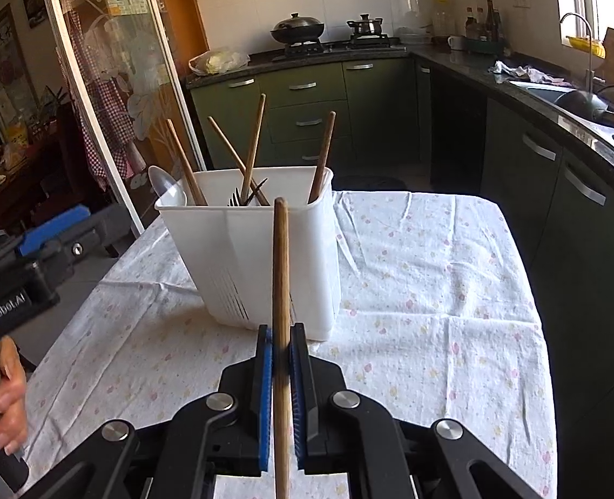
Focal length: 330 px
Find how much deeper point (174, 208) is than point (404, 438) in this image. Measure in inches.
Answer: ~7.1 inches
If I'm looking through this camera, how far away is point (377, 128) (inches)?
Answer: ~71.9 inches
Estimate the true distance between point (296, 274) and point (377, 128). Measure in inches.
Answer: ~69.9 inches
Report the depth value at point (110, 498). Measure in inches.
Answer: ~1.7 inches
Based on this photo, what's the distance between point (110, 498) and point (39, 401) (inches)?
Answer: ~15.6 inches
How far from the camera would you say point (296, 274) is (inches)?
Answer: ~10.3 inches
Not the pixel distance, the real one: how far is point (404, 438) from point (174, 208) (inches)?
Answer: ~9.3 inches
